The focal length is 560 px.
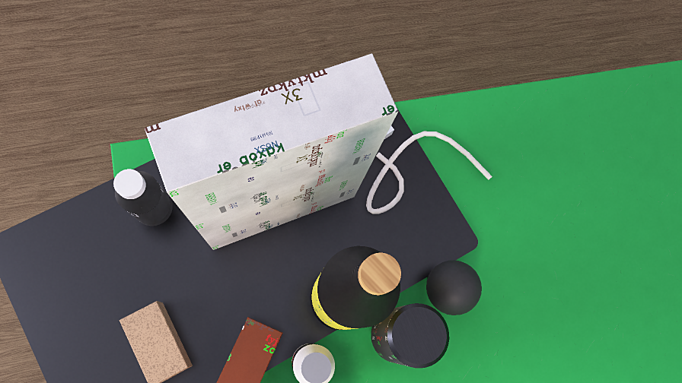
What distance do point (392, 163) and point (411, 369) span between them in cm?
26.5

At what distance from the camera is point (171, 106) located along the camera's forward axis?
1435mm

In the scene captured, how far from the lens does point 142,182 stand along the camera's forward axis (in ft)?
1.961

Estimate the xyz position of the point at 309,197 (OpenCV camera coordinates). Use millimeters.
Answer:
(-36, 7, 636)

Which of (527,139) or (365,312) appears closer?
(365,312)

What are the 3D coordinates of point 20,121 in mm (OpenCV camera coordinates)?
(-787, -173, 1387)

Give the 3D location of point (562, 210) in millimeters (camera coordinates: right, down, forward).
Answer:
(302, 26, 767)

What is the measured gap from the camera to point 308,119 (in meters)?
0.447

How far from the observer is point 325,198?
67.6cm

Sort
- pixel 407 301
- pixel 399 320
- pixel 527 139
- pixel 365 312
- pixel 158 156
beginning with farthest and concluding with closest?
pixel 527 139 > pixel 407 301 > pixel 399 320 > pixel 365 312 > pixel 158 156

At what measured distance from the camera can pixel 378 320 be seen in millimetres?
514

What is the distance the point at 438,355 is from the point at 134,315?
13.47 inches

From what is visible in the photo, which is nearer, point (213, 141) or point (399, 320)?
point (213, 141)

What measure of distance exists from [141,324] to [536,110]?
593 millimetres

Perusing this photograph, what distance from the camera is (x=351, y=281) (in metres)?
0.467

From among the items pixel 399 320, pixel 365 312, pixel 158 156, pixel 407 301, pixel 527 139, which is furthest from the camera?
pixel 527 139

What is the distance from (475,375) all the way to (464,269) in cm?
14.2

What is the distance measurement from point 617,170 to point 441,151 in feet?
0.827

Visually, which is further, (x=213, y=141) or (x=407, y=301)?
(x=407, y=301)

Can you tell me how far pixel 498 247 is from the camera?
745mm

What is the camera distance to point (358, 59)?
0.465 m

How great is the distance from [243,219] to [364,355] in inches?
9.17

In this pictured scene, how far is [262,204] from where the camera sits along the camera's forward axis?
22.77 inches
